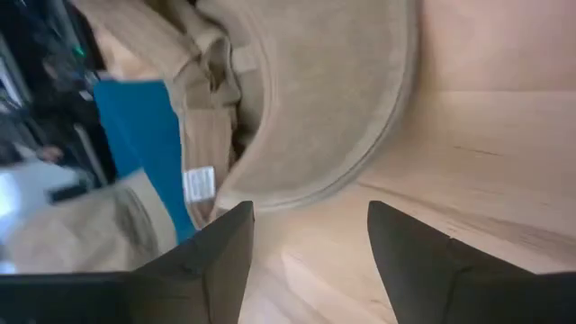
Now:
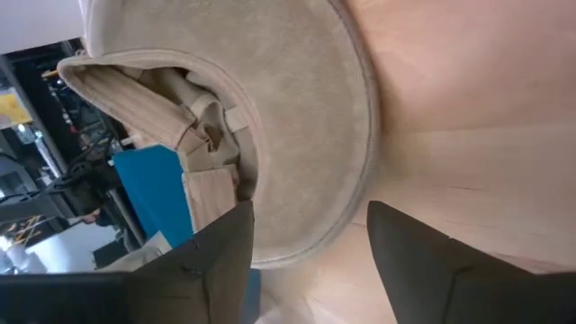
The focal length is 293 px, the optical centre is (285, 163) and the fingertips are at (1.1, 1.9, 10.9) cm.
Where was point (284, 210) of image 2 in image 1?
[289, 156]
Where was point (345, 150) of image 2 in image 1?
[370, 100]
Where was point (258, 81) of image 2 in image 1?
[284, 17]
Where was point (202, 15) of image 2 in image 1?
out of view
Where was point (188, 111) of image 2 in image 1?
[193, 43]
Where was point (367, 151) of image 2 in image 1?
[395, 103]
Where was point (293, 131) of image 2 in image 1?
[313, 76]
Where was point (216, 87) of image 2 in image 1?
[230, 20]
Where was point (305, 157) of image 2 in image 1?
[321, 103]
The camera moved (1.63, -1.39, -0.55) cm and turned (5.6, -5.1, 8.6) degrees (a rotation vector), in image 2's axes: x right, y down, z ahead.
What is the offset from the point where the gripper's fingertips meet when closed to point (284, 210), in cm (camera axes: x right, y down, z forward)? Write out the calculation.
In image 1: (289, 156)
Lens distortion: small
Without the rotation = (289, 156) rotated by (-5.6, 5.1, -8.6) degrees = (316, 182)
Parallax in x = 316 - 284 = 32 px
Pixels from centre = 316 - 285 = 31 px
Depth = (focal length * move right - pixels from centre * move ahead) / parallax = (293 * 1.63 - 31 * (-0.55)) / 32 = (477.59 - (-17.05)) / 32 = 494.64 / 32 = 15.5 cm
Right of the camera = (x - centre x) * depth / focal length = (284 - 285) * 15.5 / 293 = -0.1 cm
Down from the camera = (y - centre y) * depth / focal length = (210 - 163) * 15.5 / 293 = 2.5 cm
From the fingertips = (right, down, depth) - fingertips = (-0.1, 2.5, 15.5) - (1.1, 1.9, 10.9) = (-1.2, 0.6, 4.6) cm
Between the fingers? no
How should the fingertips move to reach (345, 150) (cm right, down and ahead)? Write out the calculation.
In image 1: (370, 100)
Lens distortion: small
Without the rotation = (370, 100) rotated by (-5.6, 5.1, -8.6) degrees = (389, 114)
Parallax in x = 389 - 345 = 44 px
Pixels from centre = 389 - 285 = 104 px
Depth = (focal length * move right - pixels from centre * move ahead) / parallax = (293 * 1.63 - 104 * (-0.55)) / 44 = (477.59 - (-57.2)) / 44 = 534.79 / 44 = 12.2 cm
Right of the camera = (x - centre x) * depth / focal length = (345 - 285) * 12.2 / 293 = 2.5 cm
Down from the camera = (y - centre y) * depth / focal length = (150 - 163) * 12.2 / 293 = -0.5 cm
From the fingertips = (right, down, depth) - fingertips = (2.5, -0.5, 12.2) - (1.1, 1.9, 10.9) = (1.4, -2.4, 1.3) cm
Between the fingers? no
